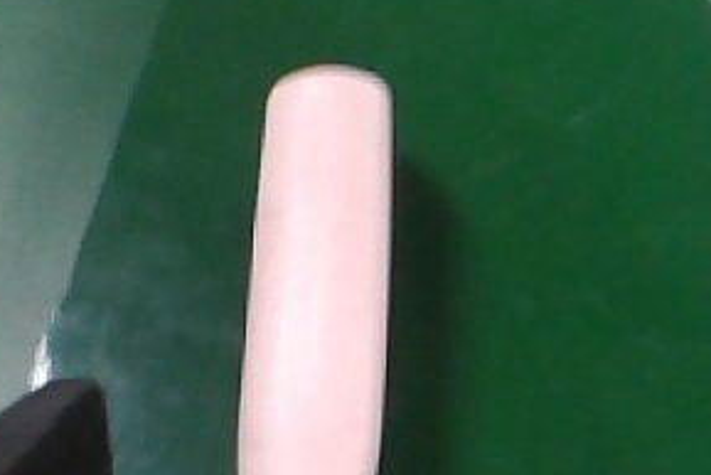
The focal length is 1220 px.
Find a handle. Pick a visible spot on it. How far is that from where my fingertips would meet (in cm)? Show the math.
Where the fingertips would meet: at (515, 469), depth ≈ 12.0 cm
Handle: at (321, 237), depth ≈ 34.6 cm
Forward = object depth - fingertip depth = 34.6 - 12.0 = 22.6 cm
Right of the fingertips ≈ -5.5 cm
Down from the fingertips ≈ -0.9 cm
Distance = √(forward² + right² + down²) = √(22.6² + (-5.5)² + (-0.9)²) = 23.3 cm
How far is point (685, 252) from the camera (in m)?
0.416
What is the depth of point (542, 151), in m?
0.433
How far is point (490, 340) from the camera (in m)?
0.395
